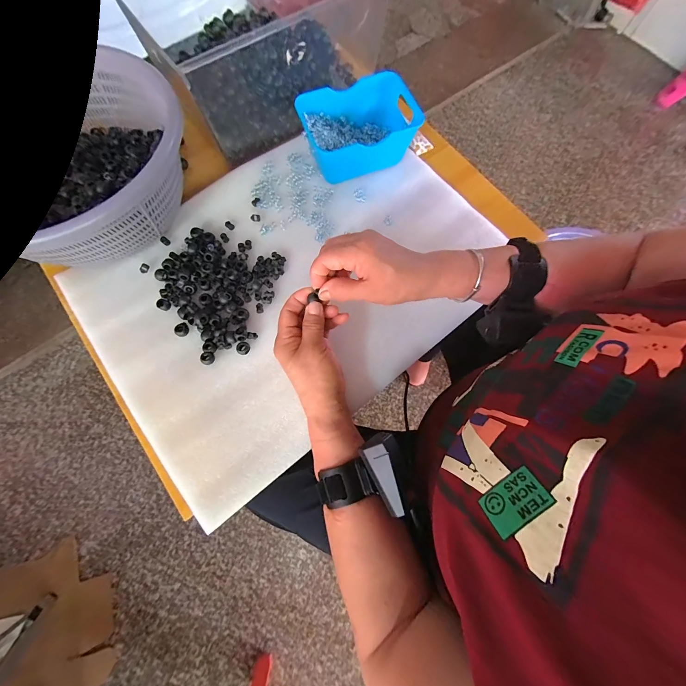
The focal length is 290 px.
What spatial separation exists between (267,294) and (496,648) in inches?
14.07

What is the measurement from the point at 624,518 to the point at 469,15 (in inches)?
80.76

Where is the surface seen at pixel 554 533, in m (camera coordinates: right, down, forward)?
(0.104, 0.094, 0.143)

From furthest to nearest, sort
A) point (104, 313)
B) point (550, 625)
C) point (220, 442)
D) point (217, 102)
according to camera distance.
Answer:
point (217, 102) → point (104, 313) → point (220, 442) → point (550, 625)

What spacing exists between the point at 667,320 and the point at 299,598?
0.886 meters

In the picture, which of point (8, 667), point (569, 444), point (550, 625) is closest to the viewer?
point (550, 625)

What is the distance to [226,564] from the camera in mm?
729

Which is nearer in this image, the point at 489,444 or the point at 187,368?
the point at 489,444

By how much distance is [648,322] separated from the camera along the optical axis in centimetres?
17.1

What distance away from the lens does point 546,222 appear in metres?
1.019

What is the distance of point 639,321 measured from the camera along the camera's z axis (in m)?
0.175

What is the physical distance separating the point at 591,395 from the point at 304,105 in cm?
45.7

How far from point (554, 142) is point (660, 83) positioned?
0.577 metres

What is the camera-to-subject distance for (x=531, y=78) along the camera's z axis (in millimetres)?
1229

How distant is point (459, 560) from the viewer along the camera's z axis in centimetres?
17.1

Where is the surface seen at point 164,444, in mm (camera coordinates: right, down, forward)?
(-191, 109, 310)

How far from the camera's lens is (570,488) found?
147 mm

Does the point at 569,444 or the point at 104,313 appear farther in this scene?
the point at 104,313

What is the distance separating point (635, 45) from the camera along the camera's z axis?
51.31 inches

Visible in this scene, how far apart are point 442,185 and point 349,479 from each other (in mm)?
419

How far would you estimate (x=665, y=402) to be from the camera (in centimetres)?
14.4

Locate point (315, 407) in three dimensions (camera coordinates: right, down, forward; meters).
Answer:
(-0.028, 0.065, 0.295)

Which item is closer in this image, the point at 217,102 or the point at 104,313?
the point at 104,313
